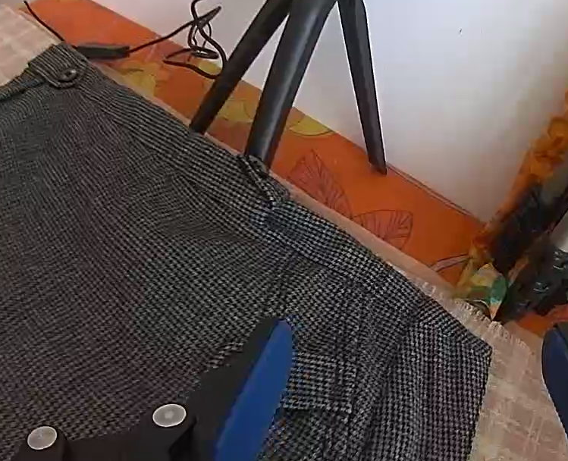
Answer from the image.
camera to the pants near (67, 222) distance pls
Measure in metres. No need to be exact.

0.26

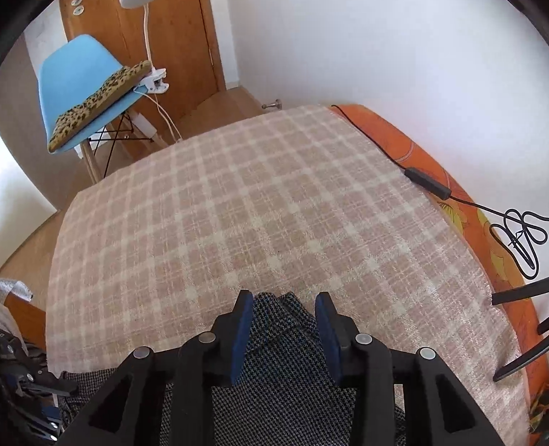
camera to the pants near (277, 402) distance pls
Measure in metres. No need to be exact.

0.10

